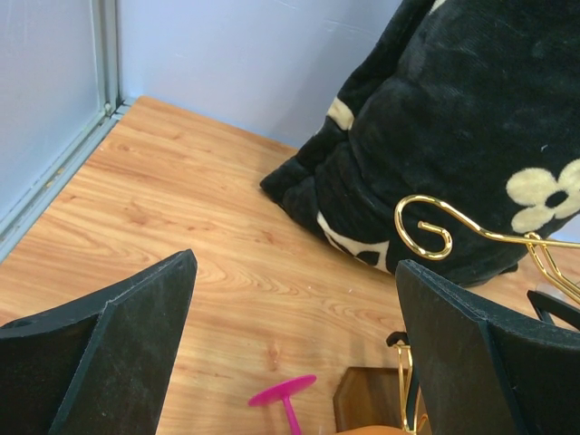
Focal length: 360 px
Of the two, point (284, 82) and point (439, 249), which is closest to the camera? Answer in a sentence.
For point (284, 82) versus point (439, 249), closer to the camera is point (439, 249).
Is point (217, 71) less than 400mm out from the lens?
no
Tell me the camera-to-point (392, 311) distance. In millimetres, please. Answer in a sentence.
Measured from the camera, point (392, 311) is 525mm away.
